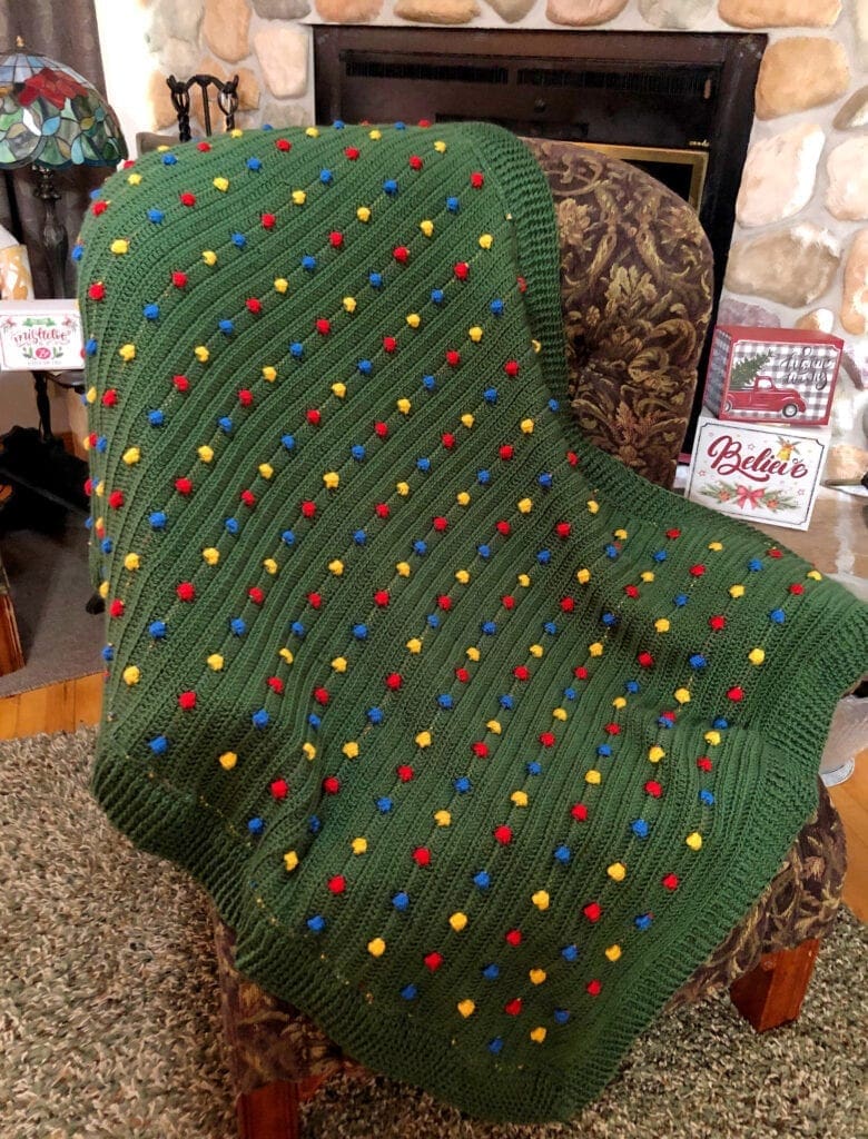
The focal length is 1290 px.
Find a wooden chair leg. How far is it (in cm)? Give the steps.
Location: (776, 987)
Edge pixels: (745, 1018), (818, 941)
Apparent size = sqrt((818 - 745)**2 + (1018 - 941)**2) = 106 px
Real size ~ 13.2 cm
Distance = focal length * real size / apparent size = 1290 * 13.2 / 106 = 160.6 cm
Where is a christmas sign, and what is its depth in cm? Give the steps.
Location: (757, 472)
Edge pixels: (691, 461), (819, 481)
Apparent size = sqrt((819 - 691)**2 + (481 - 461)**2) = 130 px
Real size ~ 17.7 cm
Distance = focal length * real size / apparent size = 1290 * 17.7 / 130 = 175.6 cm
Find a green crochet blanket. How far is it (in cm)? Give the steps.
Location: (424, 616)
Edge pixels: (219, 145), (615, 1068)
Apparent size = sqrt((615 - 219)**2 + (1068 - 145)**2) = 1004 px
Real size ~ 105.4 cm
Distance = focal length * real size / apparent size = 1290 * 105.4 / 1004 = 135.4 cm
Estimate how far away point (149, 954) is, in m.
1.711
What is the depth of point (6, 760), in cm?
202.0
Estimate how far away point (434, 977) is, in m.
1.286
